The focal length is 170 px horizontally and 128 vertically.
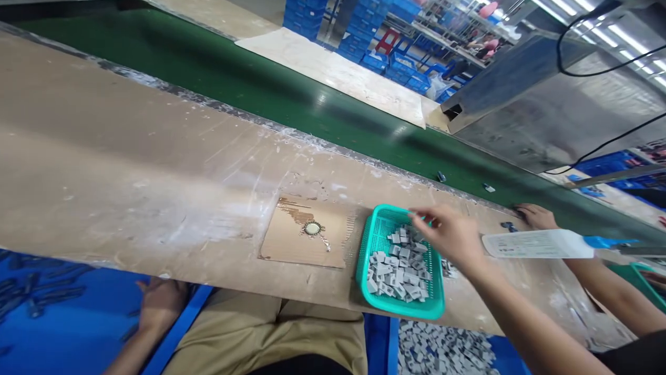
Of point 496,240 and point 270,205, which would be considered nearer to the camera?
point 270,205

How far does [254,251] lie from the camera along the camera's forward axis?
261mm

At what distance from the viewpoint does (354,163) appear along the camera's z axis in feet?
1.478

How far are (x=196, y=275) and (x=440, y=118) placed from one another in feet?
3.929

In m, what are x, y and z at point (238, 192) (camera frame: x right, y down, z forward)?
(-0.177, 0.012, 0.299)

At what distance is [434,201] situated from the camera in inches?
19.50

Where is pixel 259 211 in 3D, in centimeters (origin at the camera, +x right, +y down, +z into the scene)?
(-13.6, 5.9, 29.5)

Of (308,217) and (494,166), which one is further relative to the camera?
(494,166)

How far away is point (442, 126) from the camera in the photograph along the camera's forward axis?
2.741 feet

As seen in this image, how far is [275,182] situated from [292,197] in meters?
0.056

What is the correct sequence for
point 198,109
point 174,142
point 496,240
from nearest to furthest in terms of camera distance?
1. point 174,142
2. point 198,109
3. point 496,240

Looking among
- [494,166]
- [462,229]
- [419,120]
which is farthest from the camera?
[494,166]

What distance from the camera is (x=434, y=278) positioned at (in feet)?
1.032

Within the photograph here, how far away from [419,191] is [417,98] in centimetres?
80.5

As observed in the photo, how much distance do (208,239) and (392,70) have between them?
341.3cm

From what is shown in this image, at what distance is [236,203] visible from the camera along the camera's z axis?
288mm

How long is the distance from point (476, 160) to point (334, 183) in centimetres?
78.2

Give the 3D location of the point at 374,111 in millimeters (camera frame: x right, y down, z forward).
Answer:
(151, -374, 634)

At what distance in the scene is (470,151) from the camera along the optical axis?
816 mm

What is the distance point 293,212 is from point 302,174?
0.116m

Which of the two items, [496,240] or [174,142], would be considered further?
[496,240]

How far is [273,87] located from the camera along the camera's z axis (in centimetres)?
48.2

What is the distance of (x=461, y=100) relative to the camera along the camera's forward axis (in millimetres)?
852
